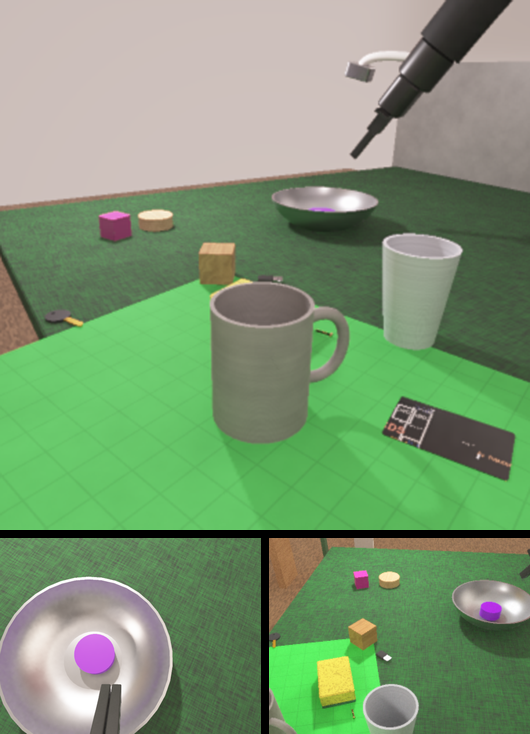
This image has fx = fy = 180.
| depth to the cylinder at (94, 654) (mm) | 218 |
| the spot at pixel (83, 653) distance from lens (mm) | 217 |
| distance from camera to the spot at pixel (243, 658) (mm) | 253 |
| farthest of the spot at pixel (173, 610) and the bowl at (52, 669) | spot at pixel (173, 610) |
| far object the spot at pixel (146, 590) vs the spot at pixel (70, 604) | spot at pixel (146, 590) |
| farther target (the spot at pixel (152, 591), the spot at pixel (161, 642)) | spot at pixel (152, 591) |
